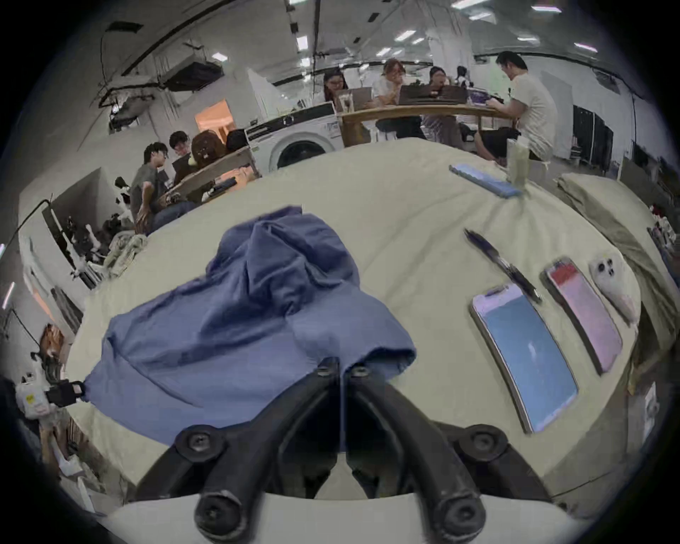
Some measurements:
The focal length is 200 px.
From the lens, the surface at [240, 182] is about one thousand six hundred fifty-five millimetres away.
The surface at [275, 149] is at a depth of one thousand one hundred one millimetres.
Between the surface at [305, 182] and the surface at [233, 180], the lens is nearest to the surface at [305, 182].
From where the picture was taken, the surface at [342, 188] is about four hundred sixty-two millimetres away.
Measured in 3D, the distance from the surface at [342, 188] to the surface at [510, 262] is three hundred eighty-eight millimetres.
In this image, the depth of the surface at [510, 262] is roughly one hundred ninety-nine millimetres.
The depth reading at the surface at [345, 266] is two hundred forty millimetres.
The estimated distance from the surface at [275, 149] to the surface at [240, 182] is seven hundred seventy-one millimetres.
